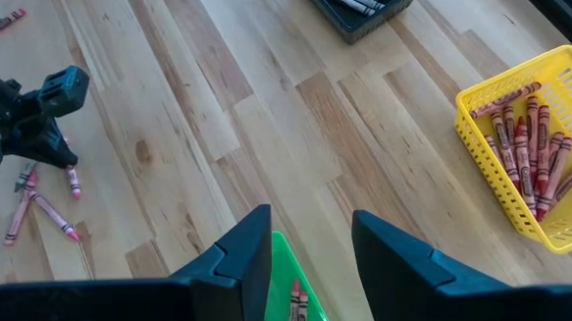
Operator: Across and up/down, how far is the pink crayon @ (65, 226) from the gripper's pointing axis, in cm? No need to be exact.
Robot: Left 28cm and down 14cm
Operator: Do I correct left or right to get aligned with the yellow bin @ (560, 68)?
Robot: Right
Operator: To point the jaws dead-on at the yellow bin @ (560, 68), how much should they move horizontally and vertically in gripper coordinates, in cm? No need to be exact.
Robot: Right 24cm and up 4cm
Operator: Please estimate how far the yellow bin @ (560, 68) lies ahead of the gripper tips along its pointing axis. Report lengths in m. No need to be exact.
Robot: 0.21m
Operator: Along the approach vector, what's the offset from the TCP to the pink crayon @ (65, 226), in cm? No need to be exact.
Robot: 23cm
